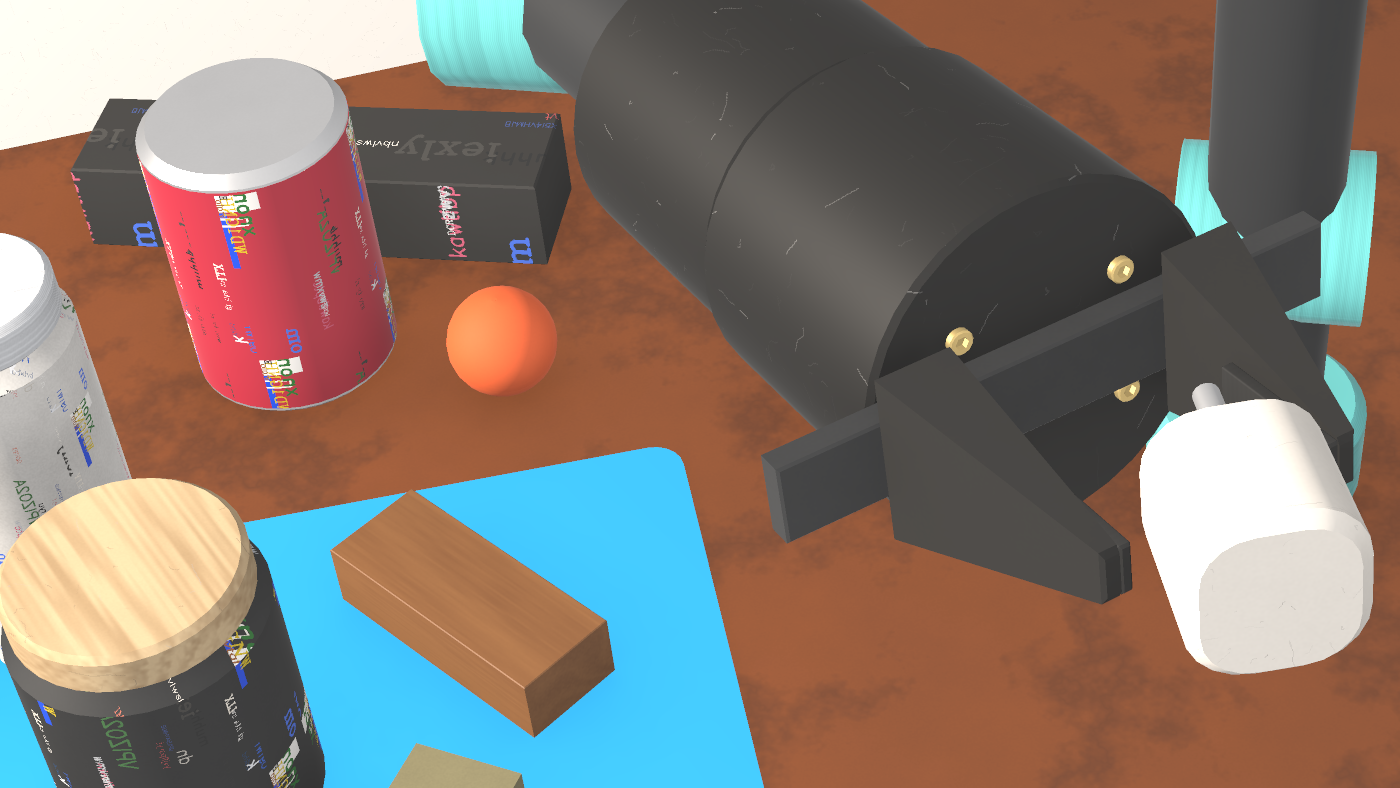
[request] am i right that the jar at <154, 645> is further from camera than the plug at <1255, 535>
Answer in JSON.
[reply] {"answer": true}
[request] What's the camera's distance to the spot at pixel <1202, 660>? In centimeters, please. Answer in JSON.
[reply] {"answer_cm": 41.0}
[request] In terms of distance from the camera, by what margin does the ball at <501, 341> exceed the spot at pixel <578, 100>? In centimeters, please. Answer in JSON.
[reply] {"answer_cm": 37.3}
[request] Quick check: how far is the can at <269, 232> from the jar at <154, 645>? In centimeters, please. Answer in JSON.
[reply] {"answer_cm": 20.8}
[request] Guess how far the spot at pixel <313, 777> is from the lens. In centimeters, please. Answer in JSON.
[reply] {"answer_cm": 79.1}
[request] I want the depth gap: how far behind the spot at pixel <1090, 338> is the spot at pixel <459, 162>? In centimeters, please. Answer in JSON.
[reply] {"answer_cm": 52.1}
